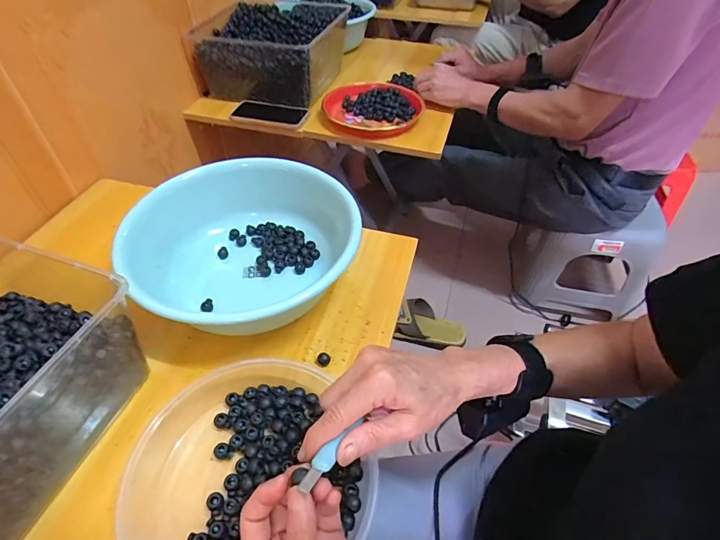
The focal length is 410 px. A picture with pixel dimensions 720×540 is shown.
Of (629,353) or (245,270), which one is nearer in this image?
(629,353)

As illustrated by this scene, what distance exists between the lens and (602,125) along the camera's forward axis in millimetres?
781

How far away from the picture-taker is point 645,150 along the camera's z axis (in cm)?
78.1

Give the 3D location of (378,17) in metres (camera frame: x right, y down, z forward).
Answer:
(0.058, -0.861, 1.393)

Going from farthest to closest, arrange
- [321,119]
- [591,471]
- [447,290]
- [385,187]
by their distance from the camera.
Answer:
[385,187] > [447,290] > [321,119] > [591,471]

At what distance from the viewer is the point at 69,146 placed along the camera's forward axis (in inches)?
26.45

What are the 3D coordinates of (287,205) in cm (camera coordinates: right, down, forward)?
(-11.4, -10.0, 62.7)

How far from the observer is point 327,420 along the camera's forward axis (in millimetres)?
284

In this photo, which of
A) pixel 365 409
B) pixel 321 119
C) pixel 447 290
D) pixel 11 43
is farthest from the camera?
pixel 447 290

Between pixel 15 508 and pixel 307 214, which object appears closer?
pixel 15 508

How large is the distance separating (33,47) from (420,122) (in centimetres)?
67.2

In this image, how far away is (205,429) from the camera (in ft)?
1.413

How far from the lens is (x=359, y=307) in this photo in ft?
1.801

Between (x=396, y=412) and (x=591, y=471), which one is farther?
(x=591, y=471)

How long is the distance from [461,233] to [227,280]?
0.965 m

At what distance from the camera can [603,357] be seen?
35.9 centimetres

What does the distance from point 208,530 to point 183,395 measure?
0.418 feet

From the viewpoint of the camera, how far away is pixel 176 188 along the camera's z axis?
528mm

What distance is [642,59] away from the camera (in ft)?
2.202

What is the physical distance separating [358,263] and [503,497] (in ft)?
1.107

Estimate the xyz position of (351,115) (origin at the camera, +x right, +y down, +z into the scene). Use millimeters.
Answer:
(-20, -336, 890)

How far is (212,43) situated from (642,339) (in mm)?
918

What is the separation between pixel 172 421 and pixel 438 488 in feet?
0.996
